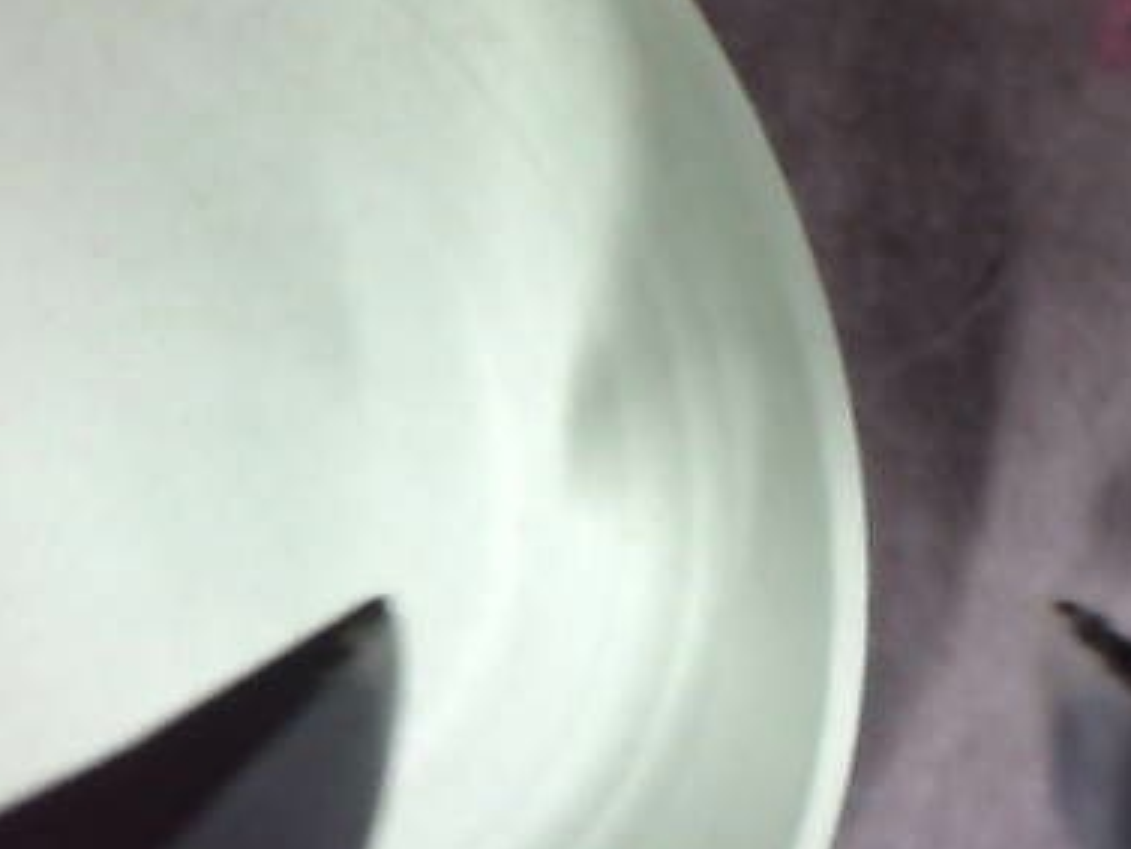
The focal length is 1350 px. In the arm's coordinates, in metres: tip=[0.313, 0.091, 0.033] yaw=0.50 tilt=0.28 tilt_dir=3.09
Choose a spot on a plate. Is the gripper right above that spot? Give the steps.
Plate: pixel (280, 226)
Where the gripper would land: (795, 539)
Gap right in the picture ≈ -0.063 m
Gap up in the picture ≈ 0.035 m
Picture right, in the arm's axes = (cos(yaw), sin(yaw)) = (cos(0.50), sin(0.50)) = (0.878, 0.479)
Picture up, in the arm's axes = (-sin(yaw), cos(yaw)) = (-0.479, 0.878)
Move = gap right × picture right + gap up × picture up = -0.063 × (0.878, 0.479) + 0.035 × (-0.479, 0.878) = (-0.072, 0.001) m
New position = tip + move = (0.313, 0.091) + (-0.072, 0.001) = (0.241, 0.092) m
Length of the move = √((-0.072)² + 0.001²) = 0.072 m
Lined up (within 0.02 m)? 0.072 ≥ 0.02, so no
